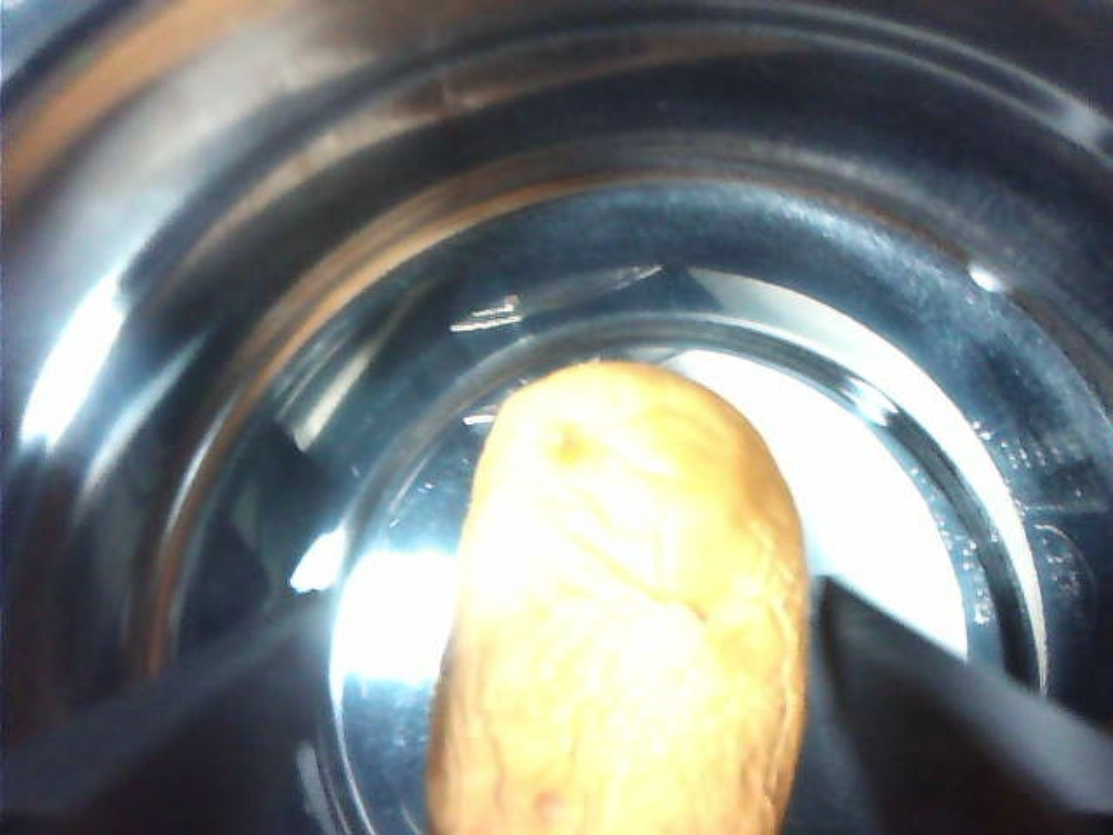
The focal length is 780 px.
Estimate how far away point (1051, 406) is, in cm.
13.2
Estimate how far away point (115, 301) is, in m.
0.110
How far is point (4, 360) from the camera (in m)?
0.099
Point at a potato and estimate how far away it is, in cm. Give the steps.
Location: (619, 694)
Opposite edges: (460, 596), (806, 604)
Span in the image = sqrt((806 - 460)^2 + (604 - 596)^2) = 346 px
True span ≈ 4.3 cm
Distance from the camera = focal length * true span / span in the image = 780 * 4.3 / 346 = 9.7 cm
